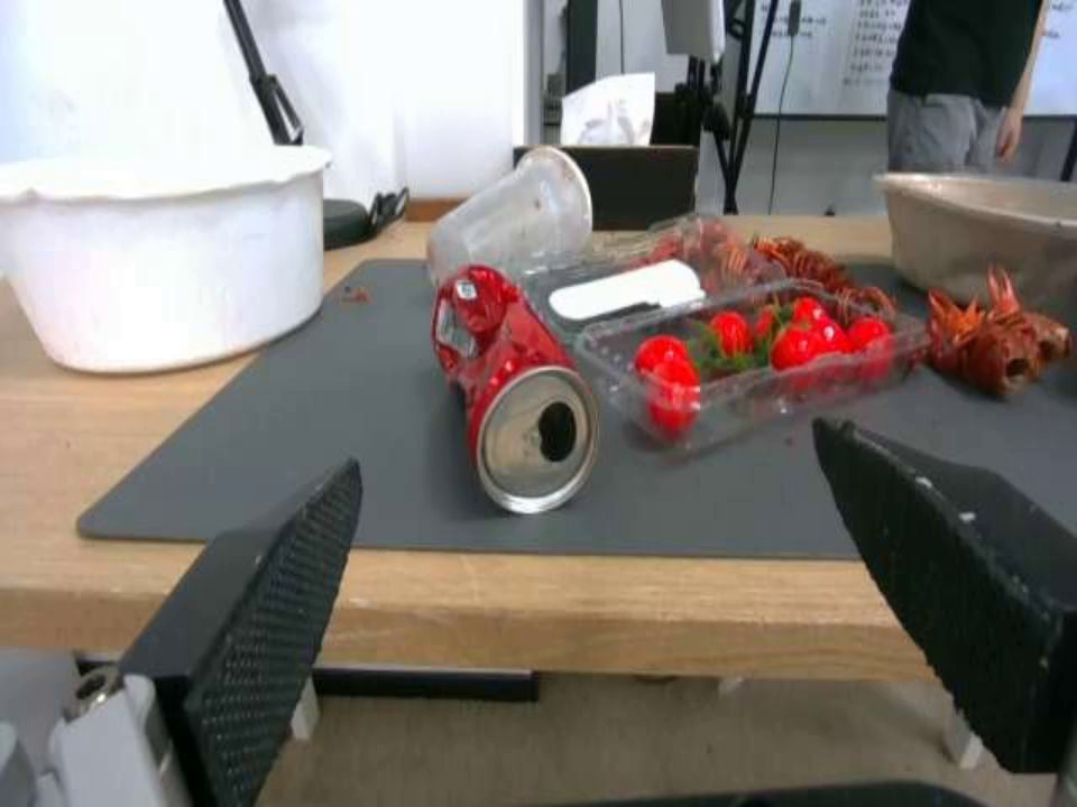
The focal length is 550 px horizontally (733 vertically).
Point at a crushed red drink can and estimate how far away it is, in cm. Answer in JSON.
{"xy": [528, 405], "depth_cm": 22.3}
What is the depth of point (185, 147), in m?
0.795
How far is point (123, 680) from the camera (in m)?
0.064
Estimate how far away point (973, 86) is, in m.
1.471
